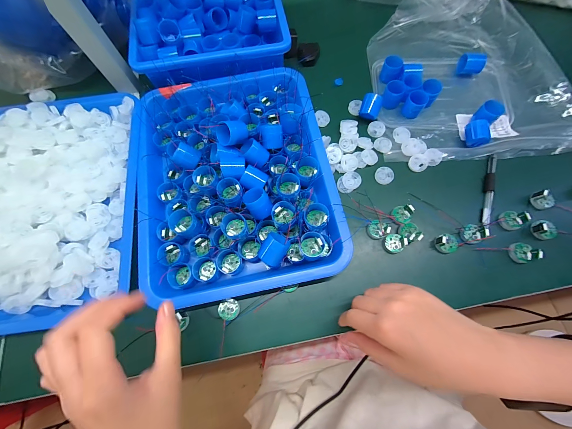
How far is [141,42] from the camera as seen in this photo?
0.378m

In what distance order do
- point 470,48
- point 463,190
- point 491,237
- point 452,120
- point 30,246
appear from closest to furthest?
1. point 30,246
2. point 491,237
3. point 463,190
4. point 452,120
5. point 470,48

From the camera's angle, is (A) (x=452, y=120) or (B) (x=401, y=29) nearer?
(A) (x=452, y=120)

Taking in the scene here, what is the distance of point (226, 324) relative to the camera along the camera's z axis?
0.302m

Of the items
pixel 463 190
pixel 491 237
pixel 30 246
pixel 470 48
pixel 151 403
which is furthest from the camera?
pixel 470 48

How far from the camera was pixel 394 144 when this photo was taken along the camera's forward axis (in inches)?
14.87

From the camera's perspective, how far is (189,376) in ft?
2.877

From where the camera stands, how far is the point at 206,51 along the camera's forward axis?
0.376 meters

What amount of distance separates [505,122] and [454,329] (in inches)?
14.27

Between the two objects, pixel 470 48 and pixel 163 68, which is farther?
pixel 470 48

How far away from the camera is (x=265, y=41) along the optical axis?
41.6 cm

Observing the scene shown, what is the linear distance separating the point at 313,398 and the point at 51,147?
0.530m

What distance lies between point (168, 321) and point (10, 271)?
0.251m

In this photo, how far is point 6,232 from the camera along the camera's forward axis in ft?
0.978

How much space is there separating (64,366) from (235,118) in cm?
29.7

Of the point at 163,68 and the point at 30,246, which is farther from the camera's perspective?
the point at 163,68

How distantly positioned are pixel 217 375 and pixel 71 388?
36.29 inches

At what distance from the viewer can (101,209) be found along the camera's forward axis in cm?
34.1

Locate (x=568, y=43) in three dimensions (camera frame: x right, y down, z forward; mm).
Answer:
(523, -317, 456)

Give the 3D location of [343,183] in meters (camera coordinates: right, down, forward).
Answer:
(0.083, -0.045, 0.355)

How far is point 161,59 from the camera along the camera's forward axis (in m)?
0.379

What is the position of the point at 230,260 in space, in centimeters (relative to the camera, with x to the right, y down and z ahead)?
(-7.2, 6.0, 31.9)

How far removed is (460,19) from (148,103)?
565 mm
